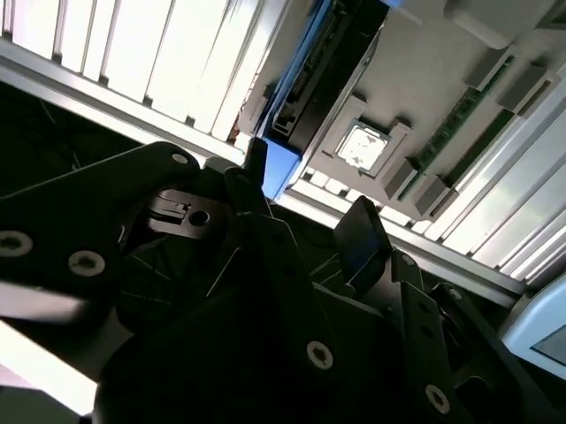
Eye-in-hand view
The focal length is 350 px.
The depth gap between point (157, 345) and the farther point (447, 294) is 52 millimeters.
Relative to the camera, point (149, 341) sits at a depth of 61 millimeters.
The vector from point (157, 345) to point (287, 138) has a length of 115 millimeters.
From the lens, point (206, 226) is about 104 millimeters away.
